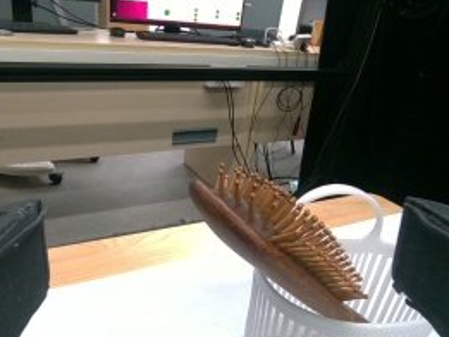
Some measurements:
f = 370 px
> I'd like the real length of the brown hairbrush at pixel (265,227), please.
It's about 0.107 m long.
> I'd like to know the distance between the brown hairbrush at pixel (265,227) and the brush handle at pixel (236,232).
0.017 m or so.
